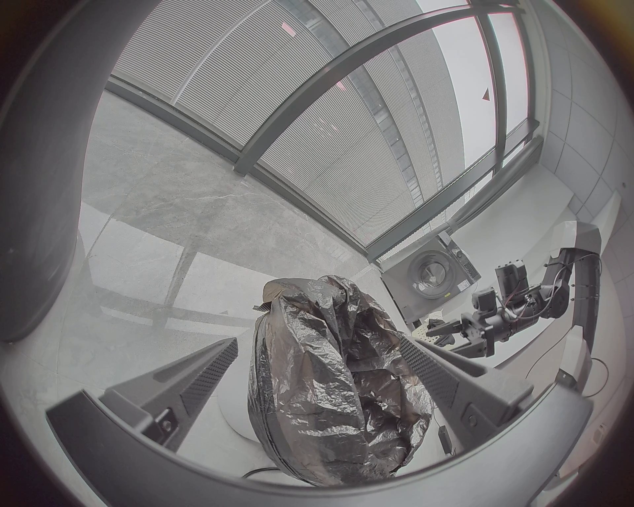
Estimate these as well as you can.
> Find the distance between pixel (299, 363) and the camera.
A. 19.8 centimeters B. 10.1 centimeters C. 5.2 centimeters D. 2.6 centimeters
B. 10.1 centimeters
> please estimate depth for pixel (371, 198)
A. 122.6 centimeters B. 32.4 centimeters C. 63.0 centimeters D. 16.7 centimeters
A. 122.6 centimeters
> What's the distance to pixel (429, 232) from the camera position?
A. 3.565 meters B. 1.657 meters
B. 1.657 meters
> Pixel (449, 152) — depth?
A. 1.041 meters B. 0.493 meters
A. 1.041 meters
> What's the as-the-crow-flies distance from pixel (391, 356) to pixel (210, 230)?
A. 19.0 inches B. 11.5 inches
A. 19.0 inches
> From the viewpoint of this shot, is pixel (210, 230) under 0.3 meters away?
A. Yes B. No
B. No
